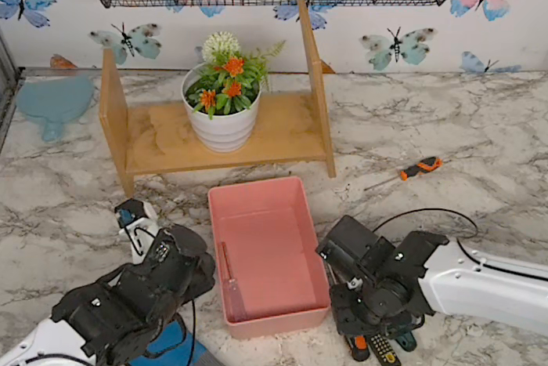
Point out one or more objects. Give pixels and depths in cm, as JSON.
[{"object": "wooden desktop shelf", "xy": [149, 136], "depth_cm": 103.5}, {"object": "white pot orange flowers", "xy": [222, 92], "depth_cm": 90.0}]
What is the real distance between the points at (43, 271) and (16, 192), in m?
0.17
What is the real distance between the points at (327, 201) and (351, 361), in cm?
28.2
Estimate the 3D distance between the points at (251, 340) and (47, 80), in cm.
69.3
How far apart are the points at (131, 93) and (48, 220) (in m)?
0.31
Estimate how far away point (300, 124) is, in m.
1.05
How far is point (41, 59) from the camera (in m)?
1.25
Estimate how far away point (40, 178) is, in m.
1.07
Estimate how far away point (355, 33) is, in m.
1.19
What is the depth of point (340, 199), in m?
1.04
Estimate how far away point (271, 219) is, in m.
1.01
